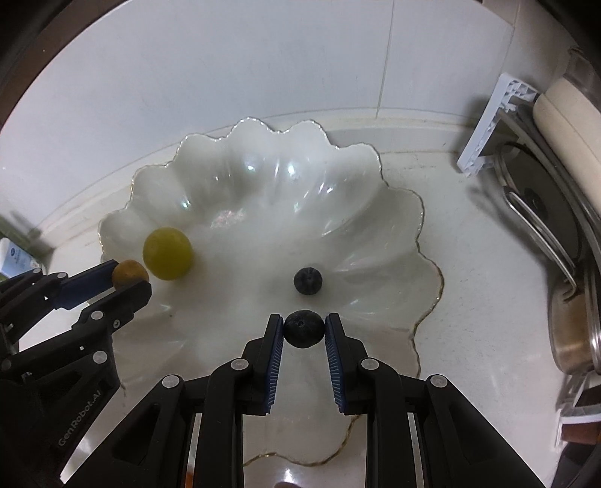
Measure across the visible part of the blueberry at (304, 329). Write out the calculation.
Real size ≈ 2.0 cm
Edges: (304, 309), (304, 348)
Size in pixels = 348 − 309 = 39 px
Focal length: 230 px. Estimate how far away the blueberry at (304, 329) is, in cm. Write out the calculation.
Depth = focal length × real size ÷ size in pixels = 230 × 2.0 ÷ 39 = 11.8 cm
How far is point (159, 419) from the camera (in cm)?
4.5
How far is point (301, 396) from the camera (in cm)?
14.3
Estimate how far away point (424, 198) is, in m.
0.24
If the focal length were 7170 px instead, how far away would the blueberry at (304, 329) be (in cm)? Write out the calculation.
Depth = focal length × real size ÷ size in pixels = 7170 × 2.0 ÷ 39 = 367.7 cm
